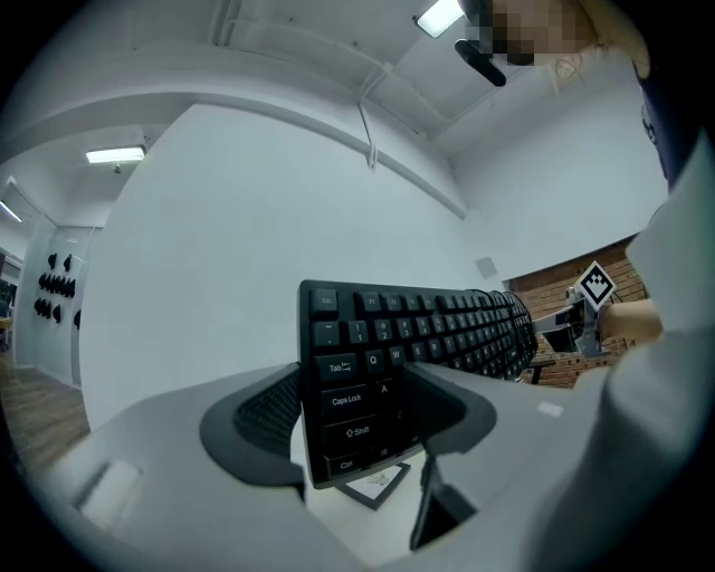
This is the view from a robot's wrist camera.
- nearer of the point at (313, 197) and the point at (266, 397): the point at (266, 397)
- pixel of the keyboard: (412, 335)
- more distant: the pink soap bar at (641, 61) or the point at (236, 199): not in view
